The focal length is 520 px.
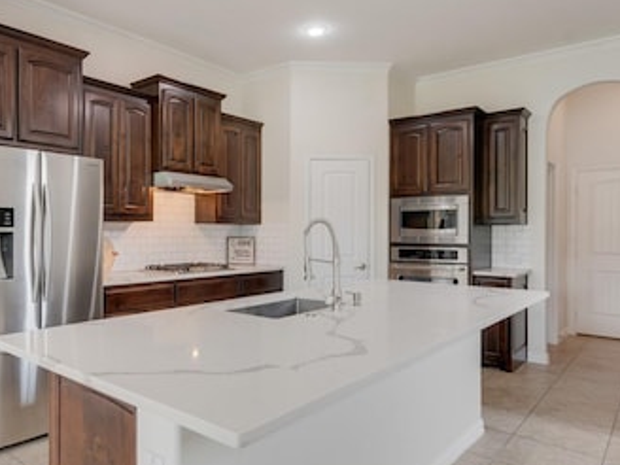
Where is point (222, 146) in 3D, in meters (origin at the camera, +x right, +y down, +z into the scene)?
(-0.85, -0.81, 4.75)

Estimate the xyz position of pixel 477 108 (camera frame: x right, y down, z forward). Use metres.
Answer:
(1.50, -1.15, 5.08)

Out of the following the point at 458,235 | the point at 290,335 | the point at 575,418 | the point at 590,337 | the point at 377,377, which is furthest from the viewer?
the point at 590,337

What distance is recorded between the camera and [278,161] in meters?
5.24

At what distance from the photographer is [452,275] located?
5.03 meters

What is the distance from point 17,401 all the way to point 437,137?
4204 mm

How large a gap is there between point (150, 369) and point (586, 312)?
6467 millimetres

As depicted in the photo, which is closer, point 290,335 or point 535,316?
point 290,335

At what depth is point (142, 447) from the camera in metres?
1.31

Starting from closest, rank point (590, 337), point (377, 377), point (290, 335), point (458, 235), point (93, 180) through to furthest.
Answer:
point (377, 377)
point (290, 335)
point (93, 180)
point (458, 235)
point (590, 337)

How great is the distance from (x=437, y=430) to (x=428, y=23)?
308 cm

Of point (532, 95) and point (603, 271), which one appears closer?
point (532, 95)

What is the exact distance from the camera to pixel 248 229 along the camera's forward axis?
17.8 ft

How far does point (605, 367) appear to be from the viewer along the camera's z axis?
5152mm

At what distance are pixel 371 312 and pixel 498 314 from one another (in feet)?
1.83

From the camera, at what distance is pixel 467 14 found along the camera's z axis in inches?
163

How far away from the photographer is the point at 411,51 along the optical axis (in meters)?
4.95

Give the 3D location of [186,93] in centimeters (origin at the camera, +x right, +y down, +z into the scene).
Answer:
(-107, -119, 429)

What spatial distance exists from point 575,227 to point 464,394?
4.36m

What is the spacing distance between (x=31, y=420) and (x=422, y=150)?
4.09 m

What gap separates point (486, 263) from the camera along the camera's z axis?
5.42 m

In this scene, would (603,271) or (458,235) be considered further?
(603,271)

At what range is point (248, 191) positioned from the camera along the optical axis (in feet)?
16.9
